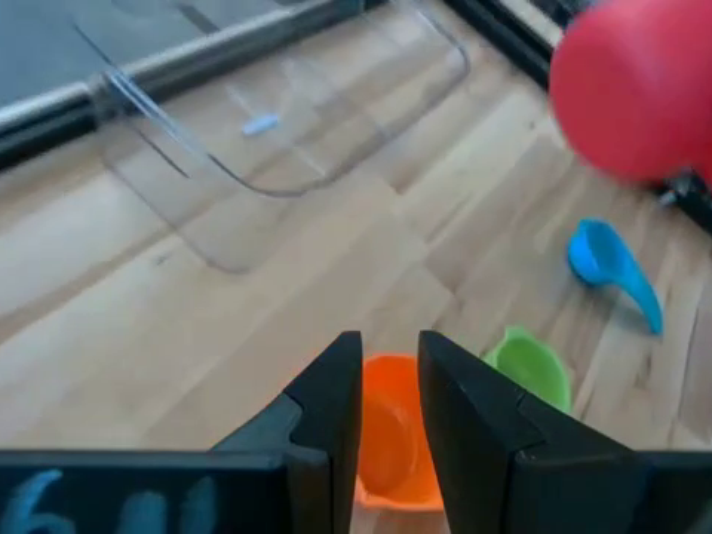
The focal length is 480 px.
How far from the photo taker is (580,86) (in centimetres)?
20.0

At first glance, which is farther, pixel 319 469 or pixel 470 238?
pixel 470 238

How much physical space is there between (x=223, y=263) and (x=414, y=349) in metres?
0.153

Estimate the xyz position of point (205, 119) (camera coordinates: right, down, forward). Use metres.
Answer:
(-0.122, -0.120, 0.389)

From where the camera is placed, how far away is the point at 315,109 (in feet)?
1.465

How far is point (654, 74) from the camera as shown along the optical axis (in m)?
0.173

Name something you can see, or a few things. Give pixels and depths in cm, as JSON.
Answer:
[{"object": "orange cup", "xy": [392, 445], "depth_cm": 30.6}]

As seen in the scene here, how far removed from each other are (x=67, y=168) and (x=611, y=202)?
0.555 meters

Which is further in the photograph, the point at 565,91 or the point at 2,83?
the point at 2,83

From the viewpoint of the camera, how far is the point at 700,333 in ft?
1.666

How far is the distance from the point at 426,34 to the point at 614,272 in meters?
0.356

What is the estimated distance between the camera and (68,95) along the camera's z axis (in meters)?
0.332

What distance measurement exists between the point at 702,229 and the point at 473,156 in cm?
34.8

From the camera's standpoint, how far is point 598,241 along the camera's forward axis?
465 millimetres

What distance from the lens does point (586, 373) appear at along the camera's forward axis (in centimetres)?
41.7

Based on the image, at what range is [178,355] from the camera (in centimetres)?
29.3

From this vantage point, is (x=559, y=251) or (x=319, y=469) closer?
(x=319, y=469)

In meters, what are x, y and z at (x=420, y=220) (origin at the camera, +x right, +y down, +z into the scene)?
(0.057, -0.042, 0.430)
